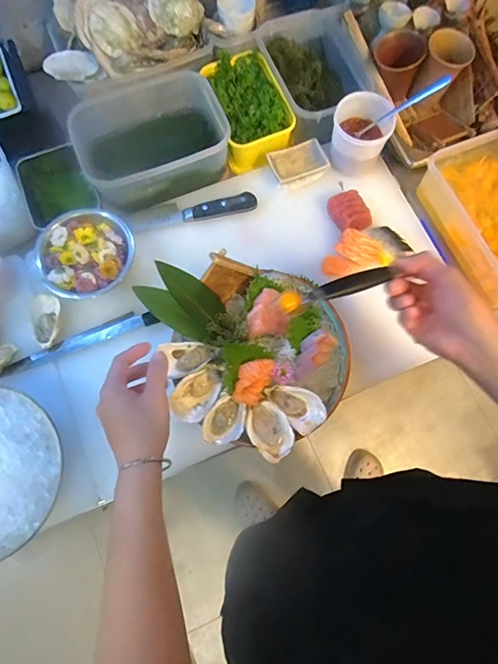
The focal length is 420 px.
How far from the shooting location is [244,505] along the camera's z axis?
1.329 meters

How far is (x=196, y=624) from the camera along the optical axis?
126.5 centimetres

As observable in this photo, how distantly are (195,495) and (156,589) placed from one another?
107.6cm

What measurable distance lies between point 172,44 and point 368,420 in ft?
4.263

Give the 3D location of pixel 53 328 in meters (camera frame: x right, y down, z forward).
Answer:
(-0.283, -0.004, 0.612)

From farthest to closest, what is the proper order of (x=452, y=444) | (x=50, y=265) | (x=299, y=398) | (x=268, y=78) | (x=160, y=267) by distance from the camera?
(x=452, y=444) > (x=268, y=78) > (x=50, y=265) > (x=299, y=398) > (x=160, y=267)

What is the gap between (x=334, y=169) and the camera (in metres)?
0.697

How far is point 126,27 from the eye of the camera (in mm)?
665

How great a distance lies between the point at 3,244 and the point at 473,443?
1424 mm

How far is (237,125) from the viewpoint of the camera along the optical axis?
68.0 cm

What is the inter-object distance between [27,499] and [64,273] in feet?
0.979

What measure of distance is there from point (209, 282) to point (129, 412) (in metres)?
0.178

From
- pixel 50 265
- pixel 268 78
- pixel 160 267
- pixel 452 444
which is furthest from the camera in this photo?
pixel 452 444

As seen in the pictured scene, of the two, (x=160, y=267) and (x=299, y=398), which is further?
(x=299, y=398)

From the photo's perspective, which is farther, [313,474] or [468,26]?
[313,474]

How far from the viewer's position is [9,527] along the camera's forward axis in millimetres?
510

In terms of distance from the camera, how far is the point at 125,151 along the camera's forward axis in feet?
2.326

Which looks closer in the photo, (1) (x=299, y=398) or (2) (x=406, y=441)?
(1) (x=299, y=398)

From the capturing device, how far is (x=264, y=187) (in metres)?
0.672

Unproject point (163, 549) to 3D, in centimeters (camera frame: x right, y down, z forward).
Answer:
(-8.2, 21.0, 40.8)

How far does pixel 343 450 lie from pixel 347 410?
6.25 inches

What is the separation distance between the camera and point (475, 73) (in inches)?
26.00

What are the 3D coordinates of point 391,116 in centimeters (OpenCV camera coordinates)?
(21.6, -32.9, 64.6)
